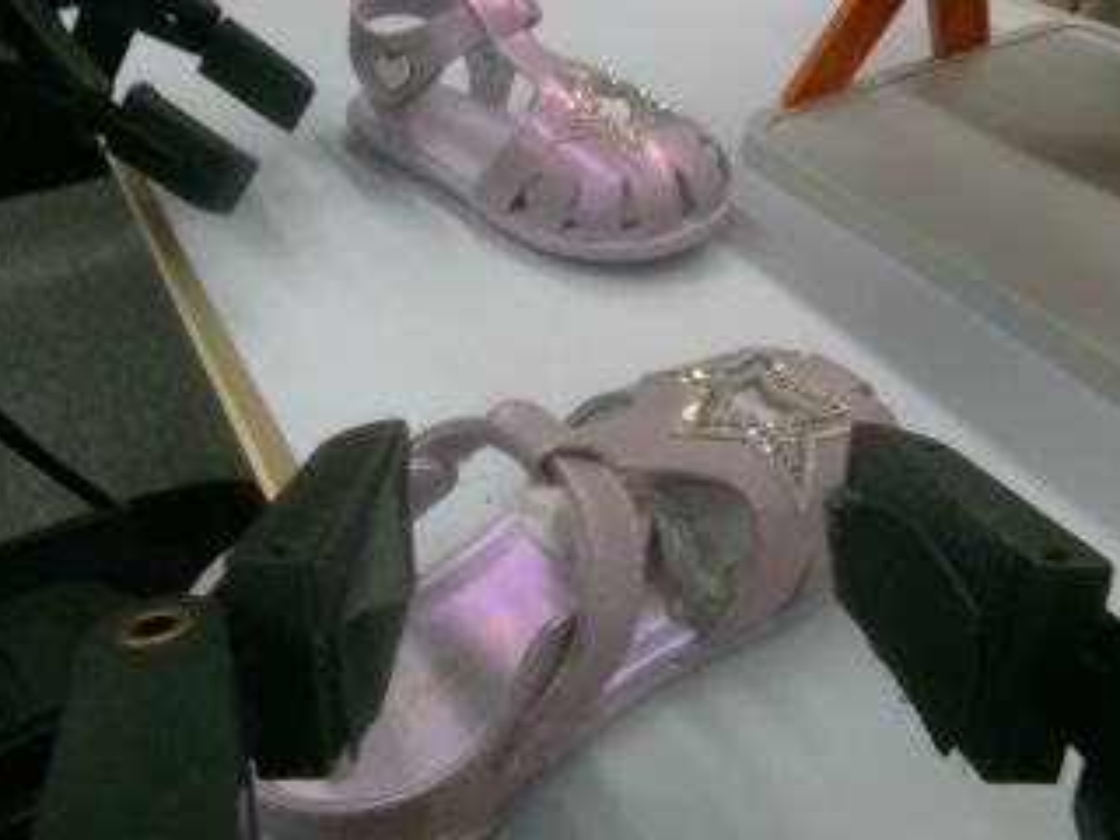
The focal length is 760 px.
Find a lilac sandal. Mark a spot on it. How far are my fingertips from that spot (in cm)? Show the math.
Where the fingertips would meet: at (615, 464), depth ≈ 11.2 cm
Lilac sandal: at (596, 176), depth ≈ 26.0 cm
Forward = object depth − fingertip depth = 26.0 − 11.2 = 14.8 cm
Right of the fingertips ≈ 0.5 cm
Down from the fingertips ≈ -9.0 cm
Straight-line distance = √(forward² + right² + down²) = √(14.8² + 0.5² + (-9.0)²) = 17.3 cm
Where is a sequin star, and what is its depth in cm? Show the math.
Position in the image: (750, 404)
Edges: (679, 371), (813, 445)
Size in pixels = √((813 − 679)² + (445 − 371)²) = 153 px
Real size ≈ 3.5 cm
Depth = focal length × real size ÷ size in pixels = 760 × 3.5 ÷ 153 = 17.4 cm
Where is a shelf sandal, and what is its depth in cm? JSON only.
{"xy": [694, 463], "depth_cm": 15.6}
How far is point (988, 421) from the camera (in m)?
0.234
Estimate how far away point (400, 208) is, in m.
0.310
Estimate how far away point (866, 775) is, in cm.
16.5
